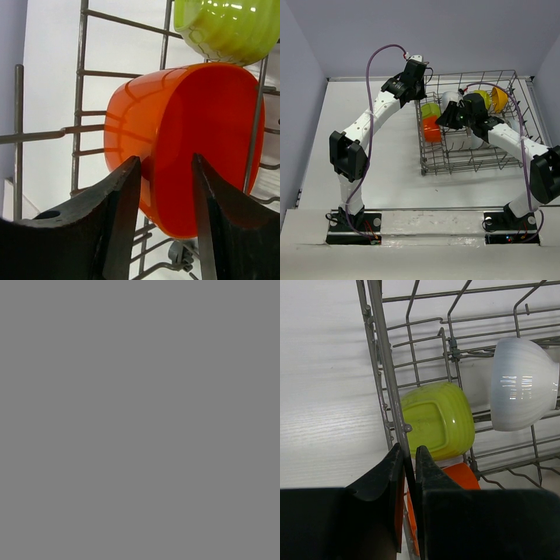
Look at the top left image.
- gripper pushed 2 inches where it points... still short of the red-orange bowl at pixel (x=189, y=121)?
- yes
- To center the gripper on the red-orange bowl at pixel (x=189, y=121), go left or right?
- right
